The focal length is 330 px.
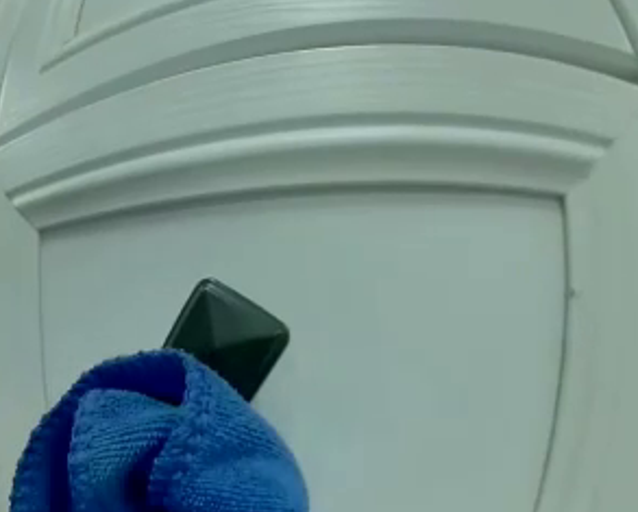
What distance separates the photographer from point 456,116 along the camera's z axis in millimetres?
104

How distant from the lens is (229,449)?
0.217 feet

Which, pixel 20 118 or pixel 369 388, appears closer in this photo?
pixel 369 388

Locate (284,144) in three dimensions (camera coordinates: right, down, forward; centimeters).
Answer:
(-1.0, -3.5, 10.6)

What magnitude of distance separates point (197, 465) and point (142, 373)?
0.03m

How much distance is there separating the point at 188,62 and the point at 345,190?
0.257 feet

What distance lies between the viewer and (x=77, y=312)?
4.20 inches

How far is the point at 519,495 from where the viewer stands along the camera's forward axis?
0.08m

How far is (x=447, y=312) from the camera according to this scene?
9.8 centimetres

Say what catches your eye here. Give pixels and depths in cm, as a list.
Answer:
- knob (223, 332): 8.2 cm
- cloth (177, 484): 5.7 cm

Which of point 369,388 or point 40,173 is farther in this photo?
point 40,173

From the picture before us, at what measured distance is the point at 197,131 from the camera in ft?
0.36

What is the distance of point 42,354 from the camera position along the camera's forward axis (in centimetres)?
10.5

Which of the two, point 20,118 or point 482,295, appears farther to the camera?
point 20,118

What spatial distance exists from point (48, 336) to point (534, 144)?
190 mm

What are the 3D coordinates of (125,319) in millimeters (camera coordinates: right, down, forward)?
(-70, 20, 105)

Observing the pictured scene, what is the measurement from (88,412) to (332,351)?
0.239ft

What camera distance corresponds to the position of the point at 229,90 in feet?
0.37
